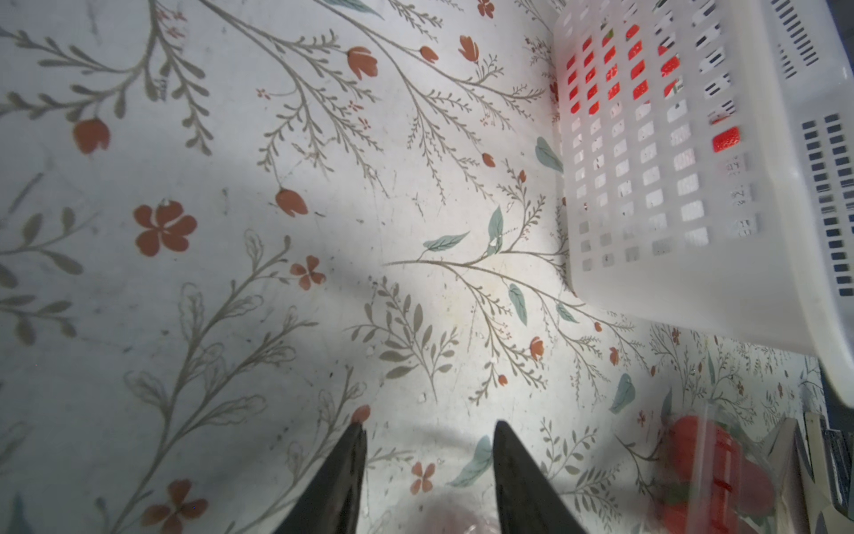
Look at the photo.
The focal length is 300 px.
Q: Please say if the white basket near (713, 216) is on the left or right of the tool.
A: Right
Q: Needed: the hand-frame displacement taking the fingertips to the floral table cover near (283, 221).
A: 54 mm to the left; 51 mm up; 46 mm forward
Q: In the wrist image, what vertical offset does the white basket near (713, 216) have from the end effector's pointing axis?
A: 54 mm up
Q: Would a 30 mm advance of the TCP along its approach vector fall short of the white basket near (713, 216)?
A: Yes
